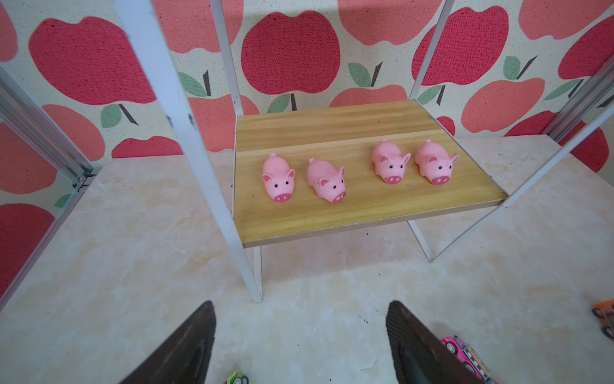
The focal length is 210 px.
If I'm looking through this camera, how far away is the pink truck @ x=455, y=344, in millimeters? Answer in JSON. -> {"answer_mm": 259}
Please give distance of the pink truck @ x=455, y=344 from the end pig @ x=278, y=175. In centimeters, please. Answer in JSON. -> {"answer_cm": 28.6}
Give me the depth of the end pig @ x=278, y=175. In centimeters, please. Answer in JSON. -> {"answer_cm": 21.3}
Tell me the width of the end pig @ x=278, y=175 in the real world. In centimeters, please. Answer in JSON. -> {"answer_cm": 3.1}
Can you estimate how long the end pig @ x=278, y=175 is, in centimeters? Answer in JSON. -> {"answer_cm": 4.4}
